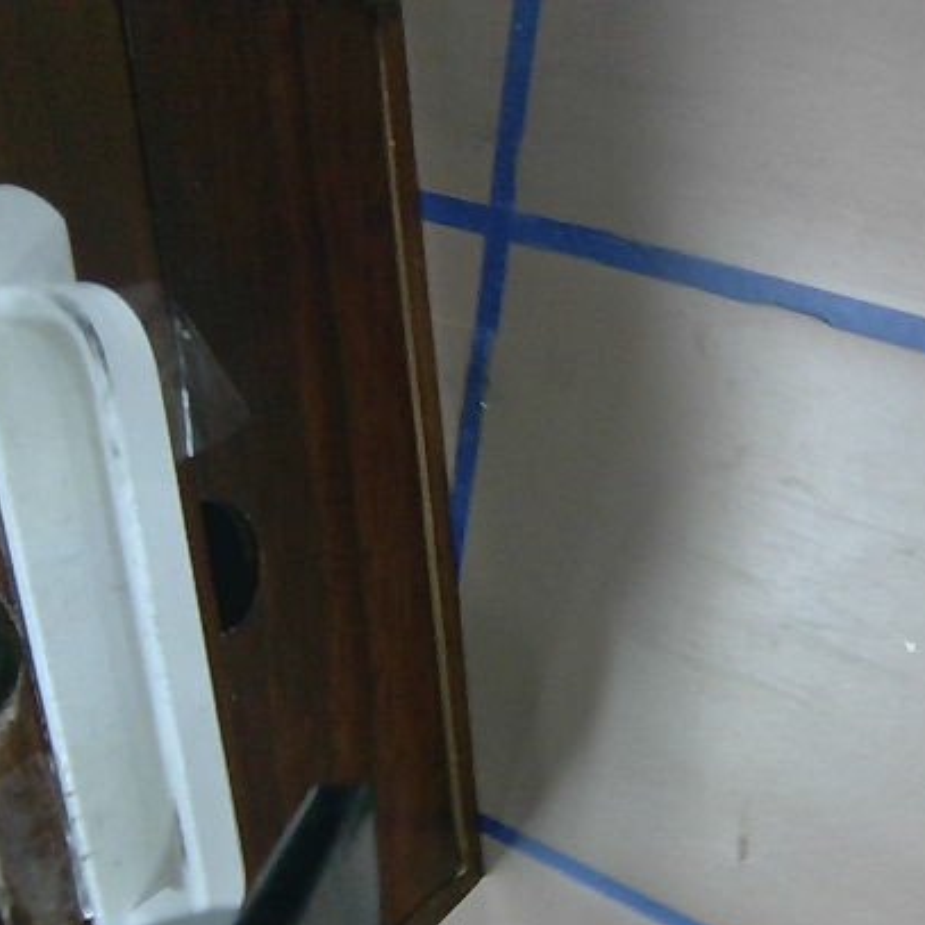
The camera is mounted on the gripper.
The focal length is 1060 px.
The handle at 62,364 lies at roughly 24.1 cm from the camera.
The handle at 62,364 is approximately 4.0 cm in width.
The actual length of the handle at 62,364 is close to 18.3 cm.
